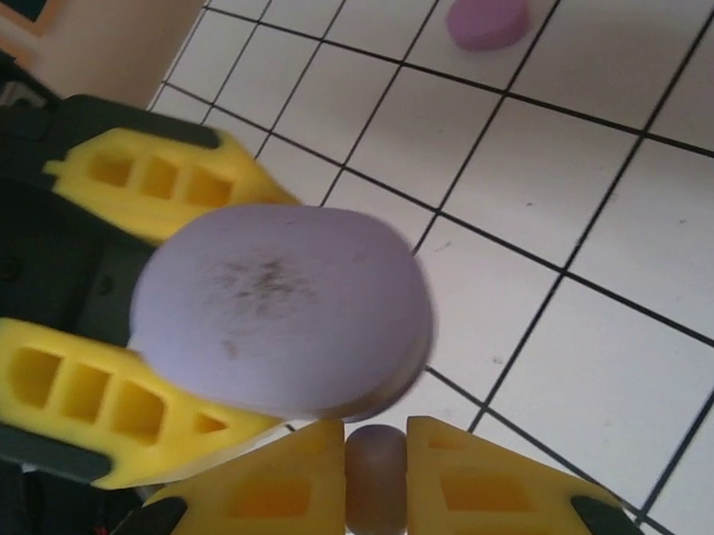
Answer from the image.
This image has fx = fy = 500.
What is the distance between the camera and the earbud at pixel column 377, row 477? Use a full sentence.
The range from the camera to the earbud at pixel column 377, row 477 is 8.3cm.
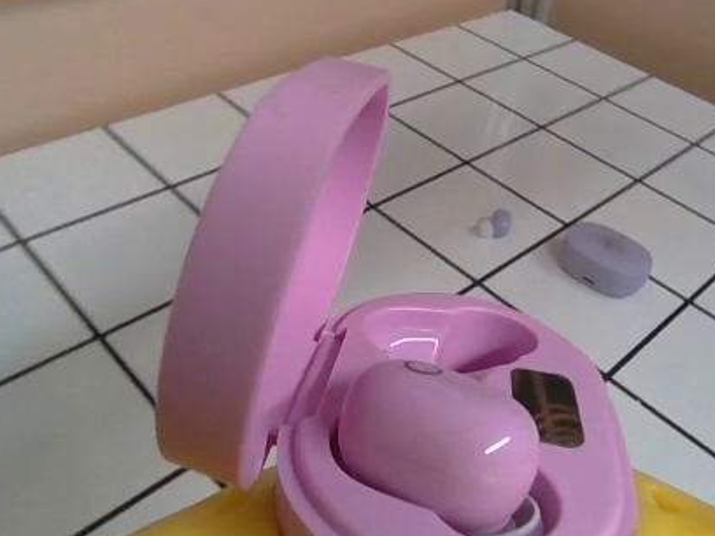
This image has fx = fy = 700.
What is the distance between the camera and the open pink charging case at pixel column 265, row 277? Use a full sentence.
The range from the camera to the open pink charging case at pixel column 265, row 277 is 6.4cm.
